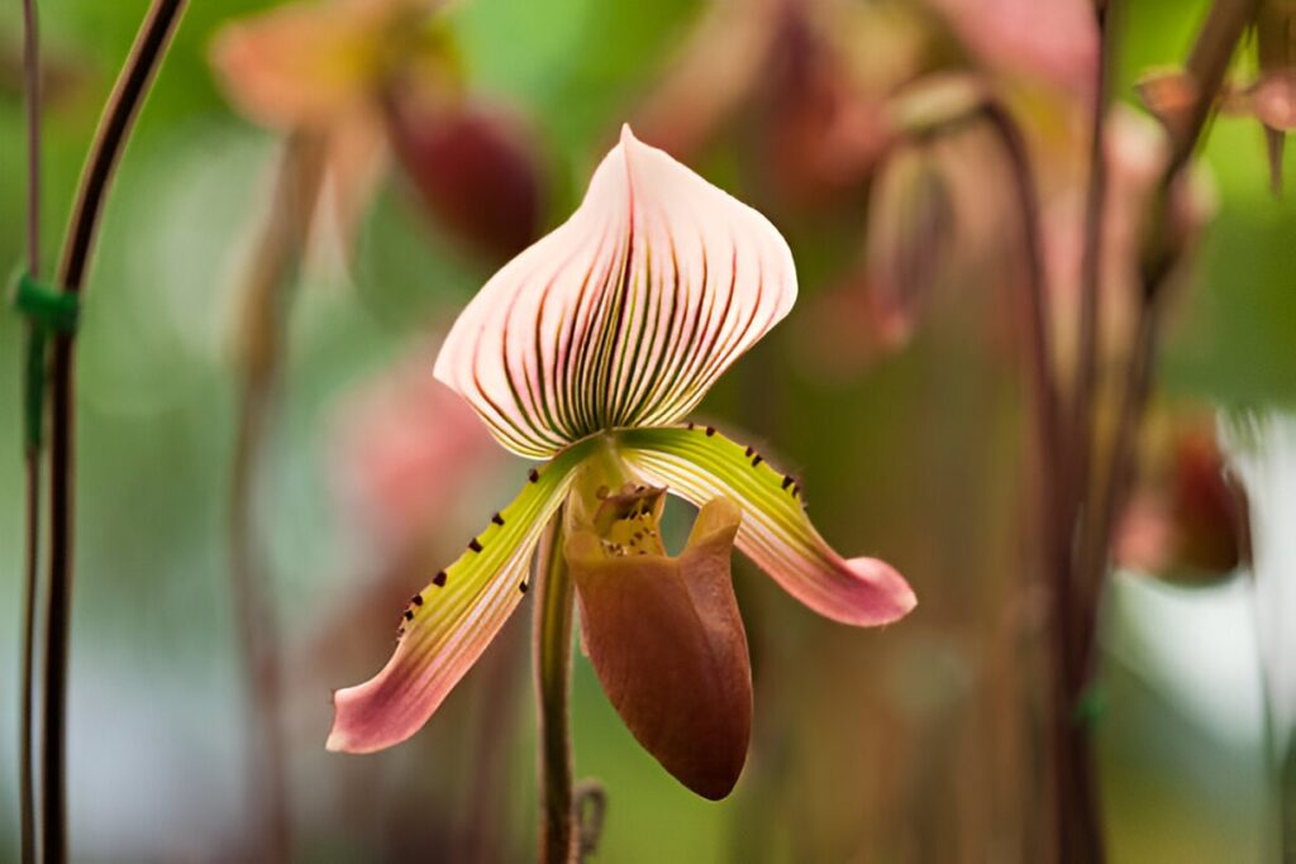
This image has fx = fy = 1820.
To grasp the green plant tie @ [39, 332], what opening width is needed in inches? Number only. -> 0.3
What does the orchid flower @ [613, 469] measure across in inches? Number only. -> 3.2
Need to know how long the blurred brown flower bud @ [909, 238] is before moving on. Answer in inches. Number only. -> 1.4
